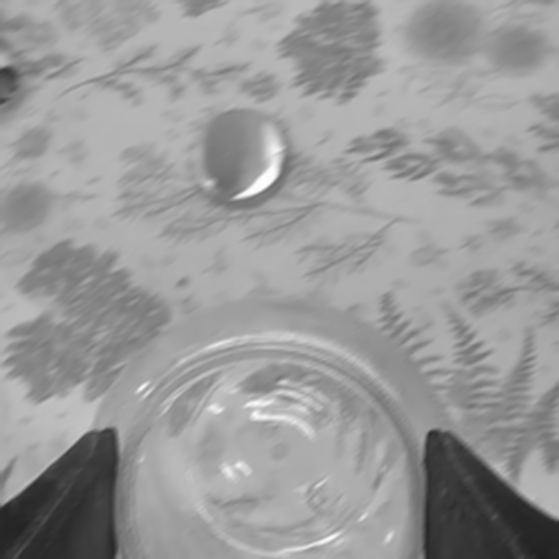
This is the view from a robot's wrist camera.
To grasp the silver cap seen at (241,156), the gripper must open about 0.048 metres.
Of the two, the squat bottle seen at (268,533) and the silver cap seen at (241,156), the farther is the silver cap.
